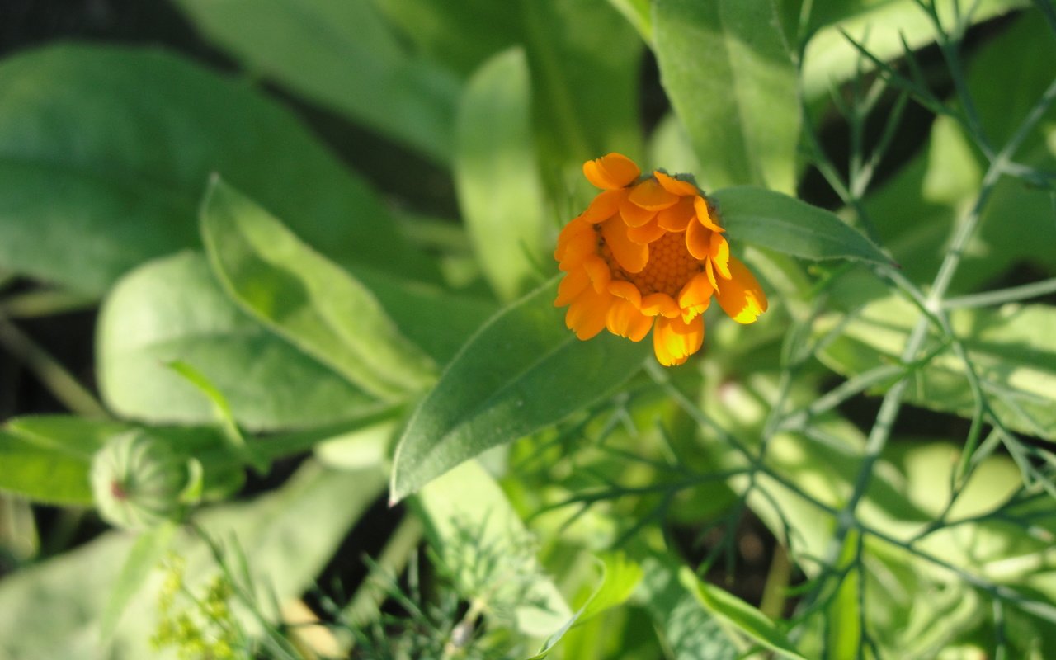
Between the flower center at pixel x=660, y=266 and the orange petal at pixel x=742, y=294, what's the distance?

approximately 19 millimeters

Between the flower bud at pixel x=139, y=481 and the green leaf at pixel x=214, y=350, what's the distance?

approximately 52 millimeters

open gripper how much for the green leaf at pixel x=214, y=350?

approximately 29 millimeters

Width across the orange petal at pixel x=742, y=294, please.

approximately 7 millimeters

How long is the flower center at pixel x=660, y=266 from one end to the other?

approximately 15 millimeters

